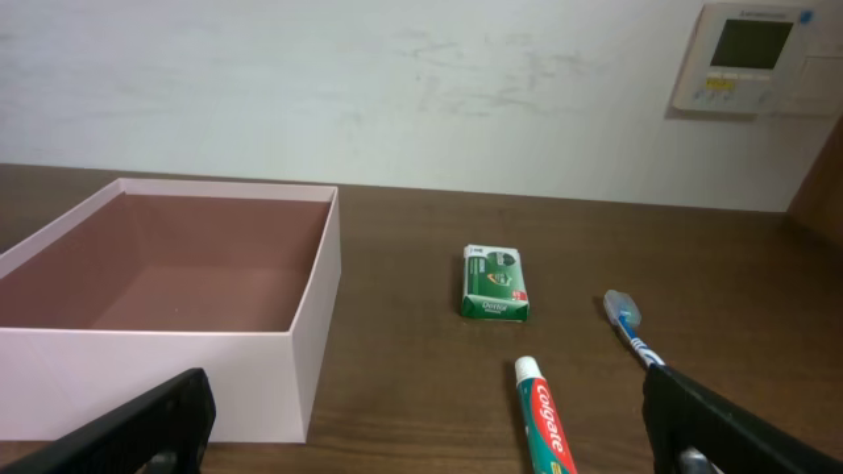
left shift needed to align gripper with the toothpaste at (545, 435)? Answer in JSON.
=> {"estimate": false}
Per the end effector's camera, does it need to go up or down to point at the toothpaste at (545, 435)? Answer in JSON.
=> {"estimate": "down"}
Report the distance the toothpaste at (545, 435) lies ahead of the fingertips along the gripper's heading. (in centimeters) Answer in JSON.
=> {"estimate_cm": 11.3}
